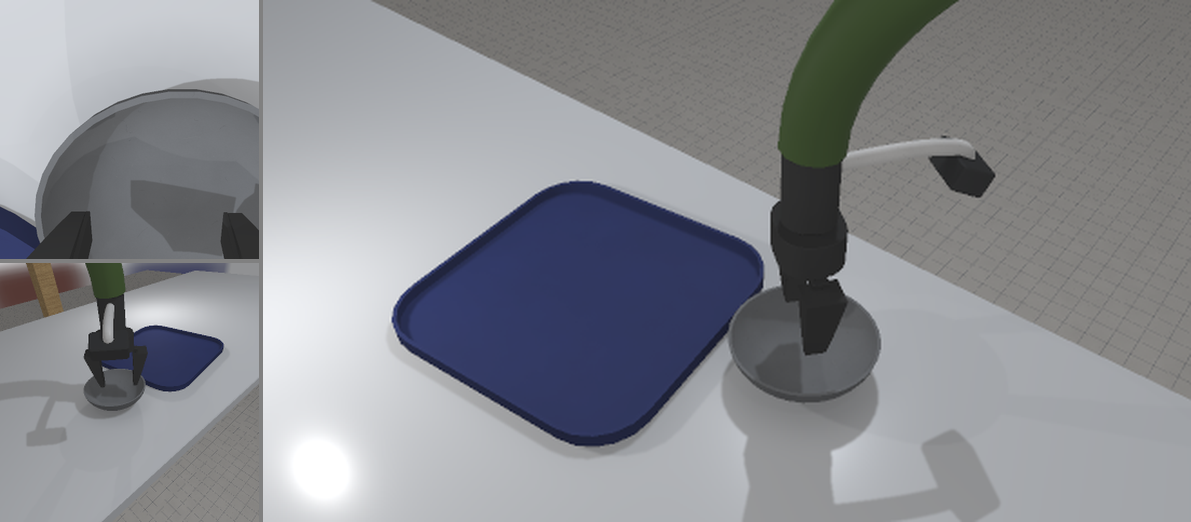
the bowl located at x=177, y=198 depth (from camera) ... 21.9 cm
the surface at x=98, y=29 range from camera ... 18.2 cm
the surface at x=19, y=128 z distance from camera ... 20.7 cm
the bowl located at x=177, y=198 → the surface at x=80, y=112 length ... 7.6 cm
